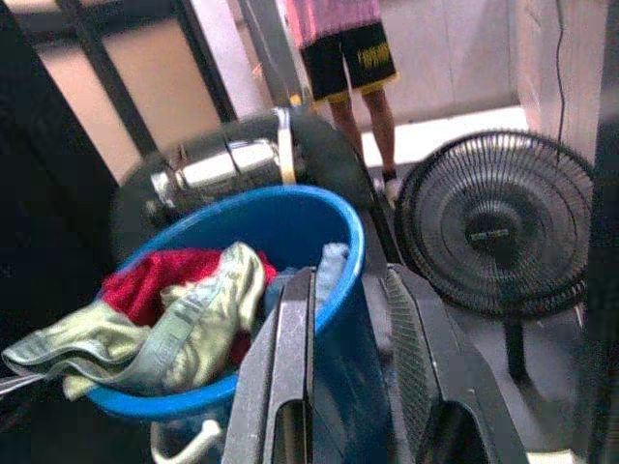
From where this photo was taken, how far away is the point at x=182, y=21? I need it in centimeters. Roughly 136.6cm.
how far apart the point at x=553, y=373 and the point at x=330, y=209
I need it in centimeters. Roughly 76.4cm.
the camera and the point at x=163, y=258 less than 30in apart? Yes.
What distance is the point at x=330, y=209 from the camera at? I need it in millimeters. Roughly 509mm.
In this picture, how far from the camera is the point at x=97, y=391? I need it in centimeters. Roughly 34.4cm.
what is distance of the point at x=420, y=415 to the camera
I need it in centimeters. Roughly 7.2cm.
